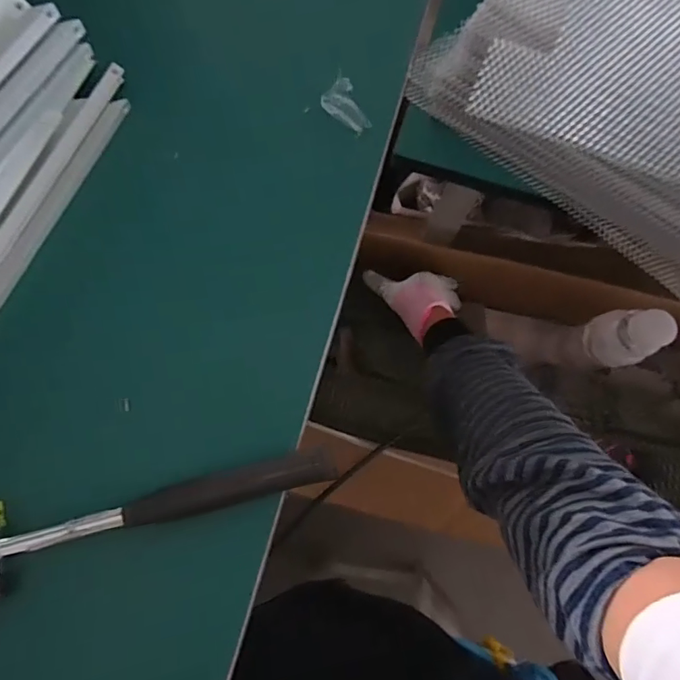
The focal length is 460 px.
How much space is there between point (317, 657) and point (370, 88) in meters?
0.562

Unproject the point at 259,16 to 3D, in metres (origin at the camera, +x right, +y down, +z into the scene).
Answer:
(-0.080, -0.323, 0.464)

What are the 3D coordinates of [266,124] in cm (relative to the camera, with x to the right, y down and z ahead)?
(-7.7, -22.6, 48.7)

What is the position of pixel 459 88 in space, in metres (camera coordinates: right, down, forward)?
(0.095, -0.200, 0.369)

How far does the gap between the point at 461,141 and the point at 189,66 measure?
0.879ft

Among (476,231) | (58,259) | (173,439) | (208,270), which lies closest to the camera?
(58,259)

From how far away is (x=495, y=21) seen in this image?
333mm

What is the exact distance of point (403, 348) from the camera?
64.5 centimetres

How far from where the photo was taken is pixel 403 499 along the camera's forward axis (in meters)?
0.611

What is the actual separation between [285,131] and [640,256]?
35.9cm

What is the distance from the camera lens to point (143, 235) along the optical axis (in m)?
0.429

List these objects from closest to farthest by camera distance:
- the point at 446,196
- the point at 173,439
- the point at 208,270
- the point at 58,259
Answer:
the point at 58,259 < the point at 173,439 < the point at 208,270 < the point at 446,196

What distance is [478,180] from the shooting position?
41.5 cm

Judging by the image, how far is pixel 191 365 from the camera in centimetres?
45.1

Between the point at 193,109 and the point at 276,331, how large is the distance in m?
0.235

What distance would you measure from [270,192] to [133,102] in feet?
0.485

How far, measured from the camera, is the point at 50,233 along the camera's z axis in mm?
370

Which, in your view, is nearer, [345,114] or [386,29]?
[345,114]

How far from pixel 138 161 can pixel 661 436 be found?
2.277ft

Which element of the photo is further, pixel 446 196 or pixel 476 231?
pixel 476 231

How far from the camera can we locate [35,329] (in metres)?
0.367

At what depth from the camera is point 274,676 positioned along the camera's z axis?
408 mm

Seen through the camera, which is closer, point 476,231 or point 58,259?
point 58,259
